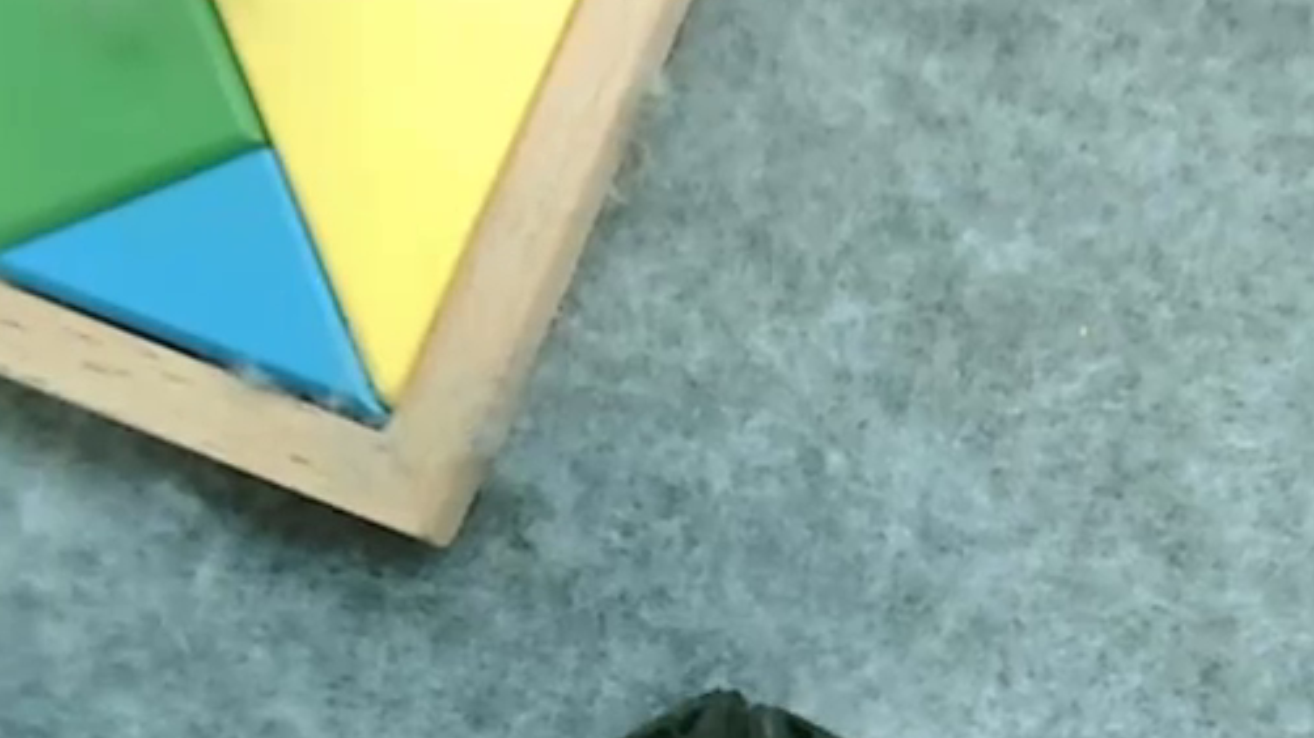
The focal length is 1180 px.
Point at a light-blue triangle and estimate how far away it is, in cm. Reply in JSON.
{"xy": [205, 270], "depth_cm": 13.0}
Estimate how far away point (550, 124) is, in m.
0.137
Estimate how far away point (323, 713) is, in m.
0.133
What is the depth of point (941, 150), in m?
0.146
